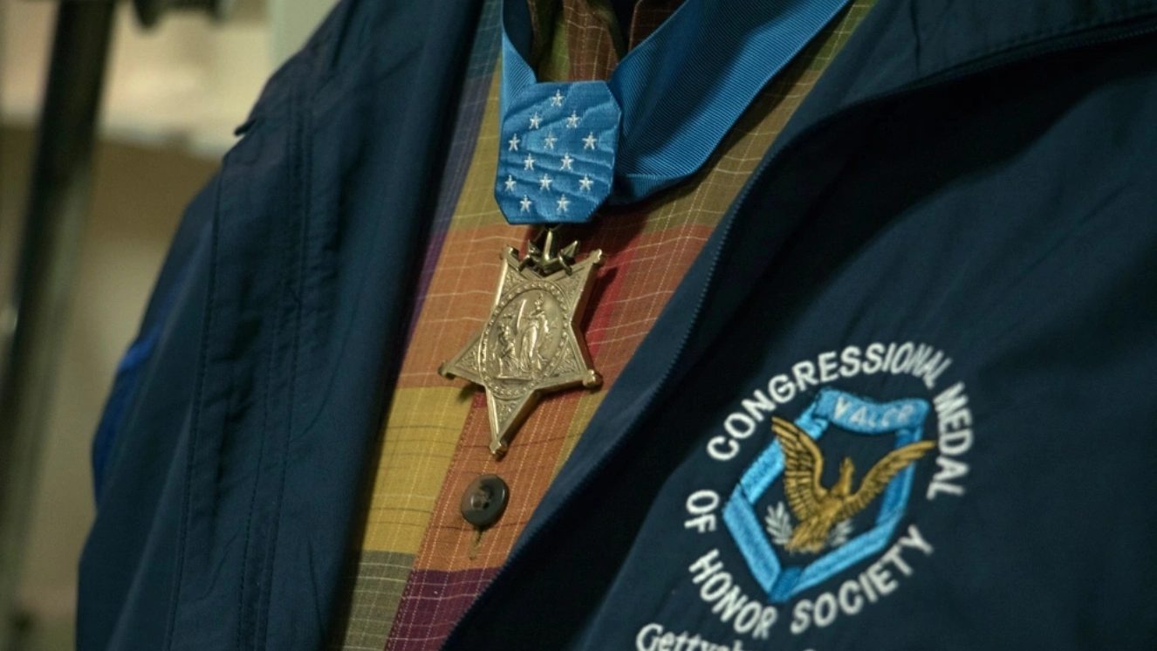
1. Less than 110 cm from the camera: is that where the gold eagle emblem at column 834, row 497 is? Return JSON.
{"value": true}
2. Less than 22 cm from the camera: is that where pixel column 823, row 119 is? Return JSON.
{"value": false}
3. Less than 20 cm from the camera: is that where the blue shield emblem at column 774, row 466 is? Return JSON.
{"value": false}
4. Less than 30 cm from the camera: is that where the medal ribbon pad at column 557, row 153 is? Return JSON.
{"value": false}
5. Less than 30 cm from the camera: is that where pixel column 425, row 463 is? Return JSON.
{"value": false}
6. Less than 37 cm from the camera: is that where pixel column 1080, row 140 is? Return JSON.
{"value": false}
